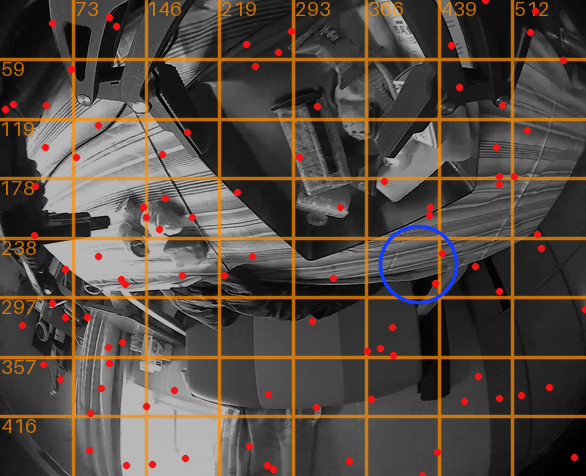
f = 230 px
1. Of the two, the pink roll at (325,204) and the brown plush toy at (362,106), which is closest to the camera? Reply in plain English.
The pink roll at (325,204) and the brown plush toy at (362,106) differ in depth, and the closer of them is the brown plush toy.
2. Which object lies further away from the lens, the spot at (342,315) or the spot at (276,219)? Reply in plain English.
Looking at the spot at (342,315) and the spot at (276,219), the one further back is the spot at (342,315).
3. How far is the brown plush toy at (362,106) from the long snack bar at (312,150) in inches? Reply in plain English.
The estimated distance from the long snack bar at (312,150) to the brown plush toy at (362,106) is 2.7 inches.
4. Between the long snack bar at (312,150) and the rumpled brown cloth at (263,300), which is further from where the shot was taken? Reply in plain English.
Of the rumpled brown cloth at (263,300) and the long snack bar at (312,150), the more distant from the viewpoint is the rumpled brown cloth.
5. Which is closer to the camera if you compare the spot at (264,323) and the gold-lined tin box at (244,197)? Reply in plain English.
Looking at the spot at (264,323) and the gold-lined tin box at (244,197), the camera sits closer to the gold-lined tin box at (244,197).
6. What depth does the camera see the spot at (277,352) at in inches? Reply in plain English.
The distance from the camera to the spot at (277,352) comes out to 33.8 inches.
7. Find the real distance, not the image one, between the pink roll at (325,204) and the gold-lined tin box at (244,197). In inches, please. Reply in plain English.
Going straight from the pink roll at (325,204) to the gold-lined tin box at (244,197) covers 3.8 inches.
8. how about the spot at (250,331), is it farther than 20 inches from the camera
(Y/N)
Y.
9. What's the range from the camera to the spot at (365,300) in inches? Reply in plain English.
The spot at (365,300) has a depth from the camera of 36.9 inches.
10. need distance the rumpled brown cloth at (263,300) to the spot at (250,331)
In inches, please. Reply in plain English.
The real-world distance between the rumpled brown cloth at (263,300) and the spot at (250,331) is approximately 23.6 inches.
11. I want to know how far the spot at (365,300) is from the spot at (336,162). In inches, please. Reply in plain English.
Measured point to point, the spot at (365,300) and the spot at (336,162) are 34.6 inches apart.
